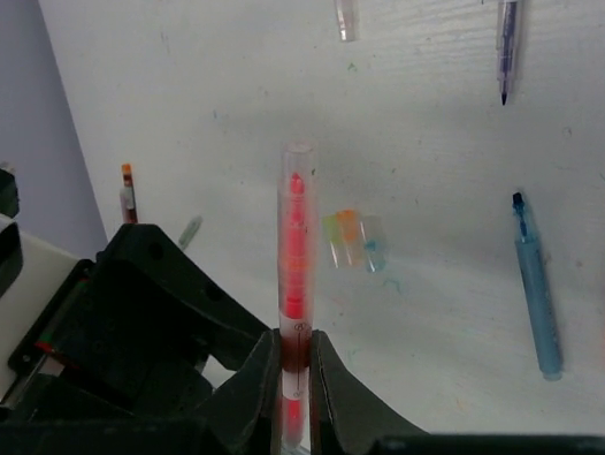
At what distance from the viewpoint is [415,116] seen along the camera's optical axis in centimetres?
26.4

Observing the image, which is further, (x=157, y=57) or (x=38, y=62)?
(x=38, y=62)

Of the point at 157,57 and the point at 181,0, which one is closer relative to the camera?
the point at 181,0

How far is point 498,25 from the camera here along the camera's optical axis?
21.4cm

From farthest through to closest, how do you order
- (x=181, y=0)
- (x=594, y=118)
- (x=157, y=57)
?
(x=157, y=57) > (x=181, y=0) > (x=594, y=118)

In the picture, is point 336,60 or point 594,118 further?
point 336,60

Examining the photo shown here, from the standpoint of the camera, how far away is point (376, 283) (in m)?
0.329

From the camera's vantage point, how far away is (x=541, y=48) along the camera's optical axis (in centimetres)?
20.8

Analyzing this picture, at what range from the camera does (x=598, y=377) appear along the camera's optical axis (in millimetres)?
235

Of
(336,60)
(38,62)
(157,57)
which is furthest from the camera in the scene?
(38,62)

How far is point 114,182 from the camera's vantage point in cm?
60.9

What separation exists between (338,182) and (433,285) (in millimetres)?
96

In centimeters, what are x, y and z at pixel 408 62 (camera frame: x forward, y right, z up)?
(25.6, 6.0, 9.2)

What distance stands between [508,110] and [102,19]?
44.8 cm

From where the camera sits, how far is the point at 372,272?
32.8 cm

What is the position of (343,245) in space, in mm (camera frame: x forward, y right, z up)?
(340, 31, -14)

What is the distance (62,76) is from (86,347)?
0.581 m

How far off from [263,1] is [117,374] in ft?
0.862

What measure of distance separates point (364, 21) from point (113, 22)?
32.8cm

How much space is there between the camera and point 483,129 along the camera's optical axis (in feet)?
0.781

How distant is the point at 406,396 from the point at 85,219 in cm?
59.2

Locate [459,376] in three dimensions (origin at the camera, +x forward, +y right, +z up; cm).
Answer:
(30.1, 10.5, -10.0)

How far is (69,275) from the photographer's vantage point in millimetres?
181
